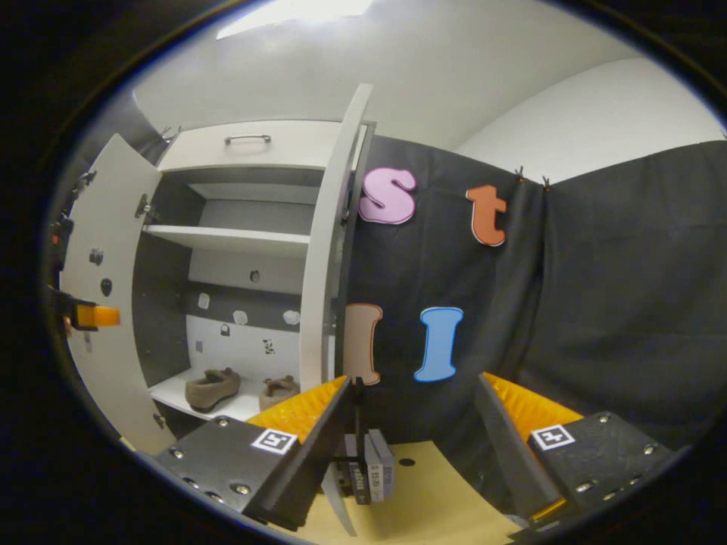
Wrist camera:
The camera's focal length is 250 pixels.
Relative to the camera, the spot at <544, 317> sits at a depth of 73.4 cm.
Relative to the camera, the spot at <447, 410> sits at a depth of 77.4 cm.
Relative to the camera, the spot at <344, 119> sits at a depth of 18.0 cm.
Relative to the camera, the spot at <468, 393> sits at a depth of 78.1 cm.
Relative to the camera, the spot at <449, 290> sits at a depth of 76.2 cm.
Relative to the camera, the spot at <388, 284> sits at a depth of 74.6 cm.
